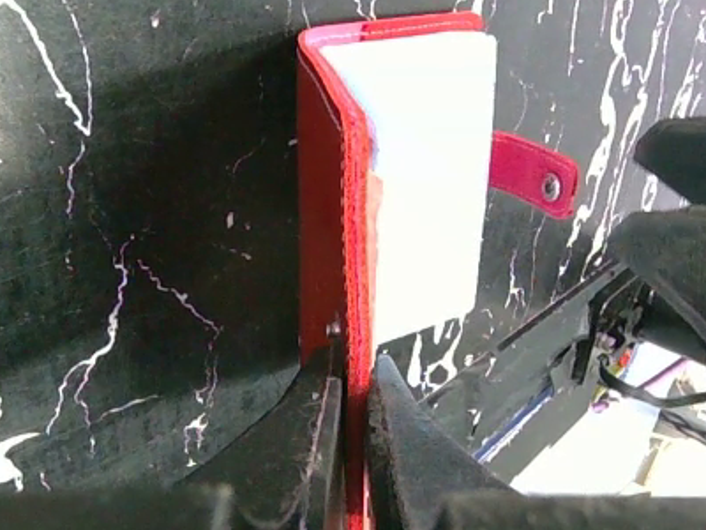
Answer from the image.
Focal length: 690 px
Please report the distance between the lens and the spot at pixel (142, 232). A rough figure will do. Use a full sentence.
From the viewpoint of this photo, the spot at pixel (142, 232) is 158mm away.

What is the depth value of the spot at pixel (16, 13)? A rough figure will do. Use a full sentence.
In camera coordinates, the spot at pixel (16, 13) has a depth of 121mm.

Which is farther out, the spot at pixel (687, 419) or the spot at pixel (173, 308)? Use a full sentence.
Comparing how far the spot at pixel (687, 419) and the spot at pixel (173, 308) are from the camera, the farther is the spot at pixel (687, 419).

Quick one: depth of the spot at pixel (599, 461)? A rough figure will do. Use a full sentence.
From the viewpoint of this photo, the spot at pixel (599, 461) is 627mm away.

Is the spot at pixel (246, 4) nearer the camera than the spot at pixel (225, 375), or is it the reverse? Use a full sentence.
Of the spot at pixel (246, 4) and the spot at pixel (225, 375), the lower depth value goes to the spot at pixel (246, 4).

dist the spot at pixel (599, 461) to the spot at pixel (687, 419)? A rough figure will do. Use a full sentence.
The direct distance between the spot at pixel (599, 461) and the spot at pixel (687, 419) works out to 243mm.

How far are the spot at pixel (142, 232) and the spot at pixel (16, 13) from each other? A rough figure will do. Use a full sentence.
The spot at pixel (142, 232) and the spot at pixel (16, 13) sit about 53mm from each other.

